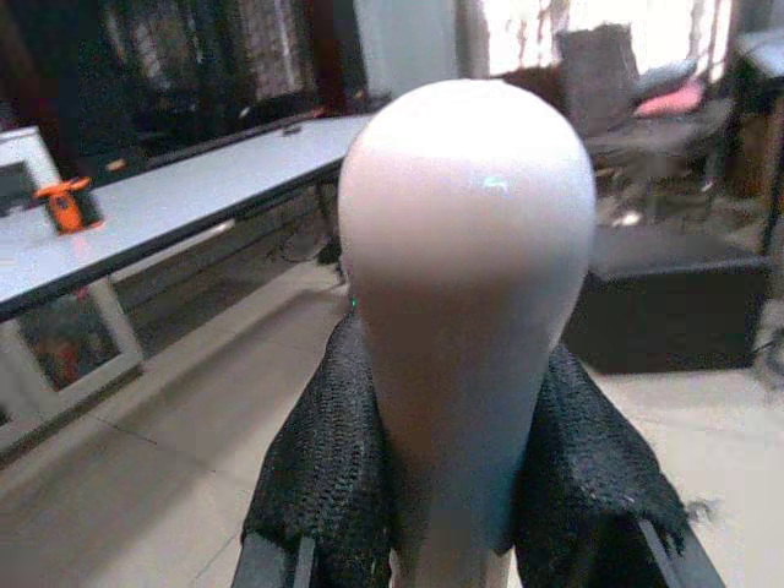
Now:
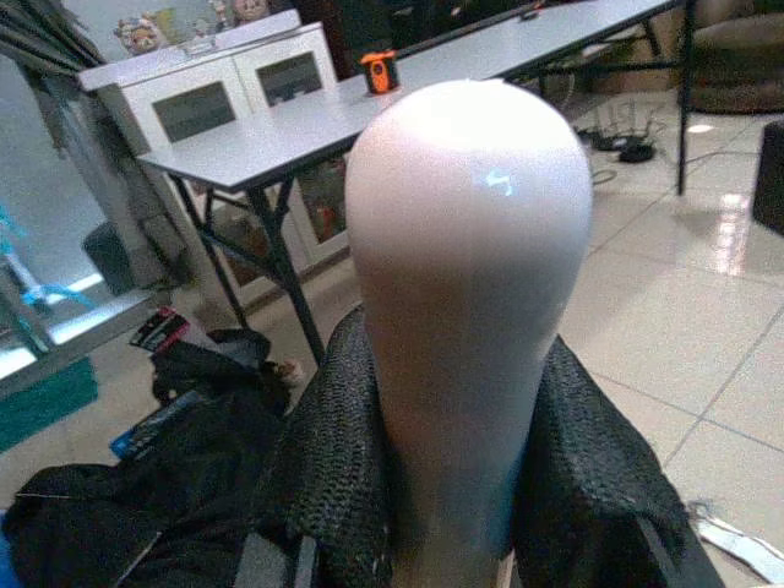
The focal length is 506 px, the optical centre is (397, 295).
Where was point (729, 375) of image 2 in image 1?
hidden
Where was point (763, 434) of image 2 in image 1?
out of view
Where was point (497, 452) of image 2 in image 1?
on the gripper
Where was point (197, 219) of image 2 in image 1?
out of view
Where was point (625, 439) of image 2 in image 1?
on the gripper
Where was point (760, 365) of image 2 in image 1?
hidden
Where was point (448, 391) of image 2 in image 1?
on the gripper
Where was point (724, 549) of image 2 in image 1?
out of view
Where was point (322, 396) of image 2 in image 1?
on the gripper
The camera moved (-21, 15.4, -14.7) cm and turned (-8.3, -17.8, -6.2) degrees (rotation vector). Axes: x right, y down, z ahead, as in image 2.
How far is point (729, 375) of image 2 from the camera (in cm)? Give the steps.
Same point in image 1: hidden, so can't triangulate
Estimated depth ≈ 104.0 cm
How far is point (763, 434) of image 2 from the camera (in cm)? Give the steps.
Same point in image 1: out of view, so can't triangulate
Estimated depth ≈ 91.8 cm
